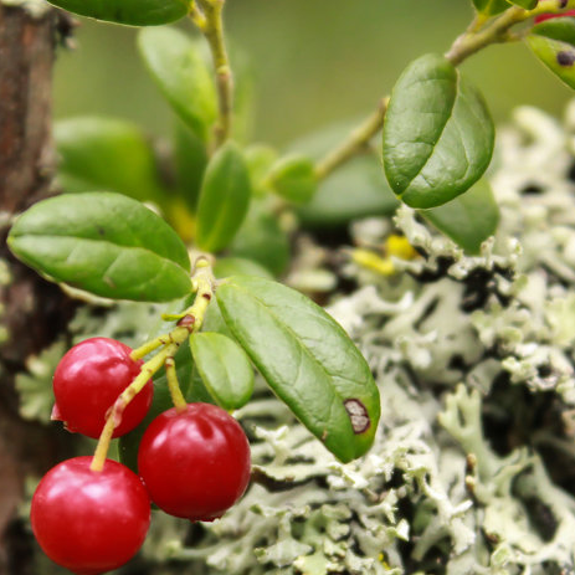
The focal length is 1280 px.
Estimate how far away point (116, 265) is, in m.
0.08
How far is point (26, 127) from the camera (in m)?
0.11
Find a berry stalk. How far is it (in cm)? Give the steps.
Location: (162, 357)
Edges: (90, 468), (211, 258)
Apparent size = √((211 - 90)² + (468 - 258)²) = 242 px
Actual size ≈ 1.6 cm
Distance = focal length · actual size / apparent size = 1280 · 1.6 / 242 = 8.5 cm
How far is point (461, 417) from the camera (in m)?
0.10
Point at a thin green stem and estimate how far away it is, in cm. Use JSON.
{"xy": [216, 45], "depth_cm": 9.8}
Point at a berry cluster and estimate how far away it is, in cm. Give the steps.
Location: (111, 489)
Edges: (57, 564), (188, 402)
Apparent size = √((188 - 57)² + (564 - 402)²) = 208 px
Actual size ≈ 1.3 cm
Distance = focal length · actual size / apparent size = 1280 · 1.3 / 208 = 8.0 cm
